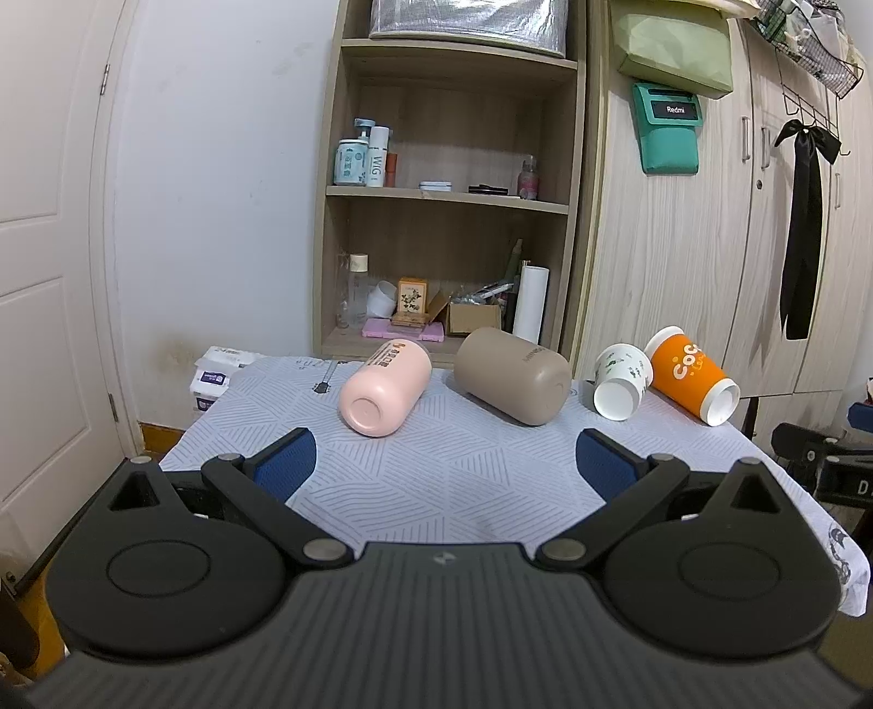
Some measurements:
Operator: Would you say the pink bottle is wider than 8.4 cm?
Robot: no
Operator: How far away does the orange paper cup sit from the point where this was shot? I need it in cm. Roughly is fine.
Robot: 42 cm
